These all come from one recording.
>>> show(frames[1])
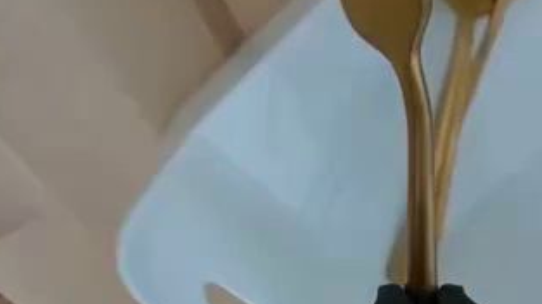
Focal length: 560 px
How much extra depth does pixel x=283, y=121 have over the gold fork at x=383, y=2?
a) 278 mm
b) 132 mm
b) 132 mm
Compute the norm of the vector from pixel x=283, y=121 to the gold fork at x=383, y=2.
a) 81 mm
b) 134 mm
b) 134 mm
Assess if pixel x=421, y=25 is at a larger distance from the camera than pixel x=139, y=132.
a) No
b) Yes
a) No
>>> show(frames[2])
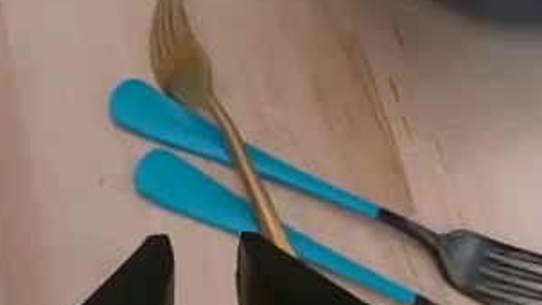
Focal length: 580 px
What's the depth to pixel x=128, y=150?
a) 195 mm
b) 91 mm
a) 195 mm
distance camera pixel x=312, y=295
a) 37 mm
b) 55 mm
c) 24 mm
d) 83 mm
d) 83 mm
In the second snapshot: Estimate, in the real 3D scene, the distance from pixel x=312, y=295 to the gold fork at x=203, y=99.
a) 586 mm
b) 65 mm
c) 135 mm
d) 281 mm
c) 135 mm
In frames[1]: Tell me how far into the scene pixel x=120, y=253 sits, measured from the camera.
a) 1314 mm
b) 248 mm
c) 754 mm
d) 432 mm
b) 248 mm
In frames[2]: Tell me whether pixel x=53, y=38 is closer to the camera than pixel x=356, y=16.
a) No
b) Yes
b) Yes
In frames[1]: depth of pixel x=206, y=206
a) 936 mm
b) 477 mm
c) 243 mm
c) 243 mm
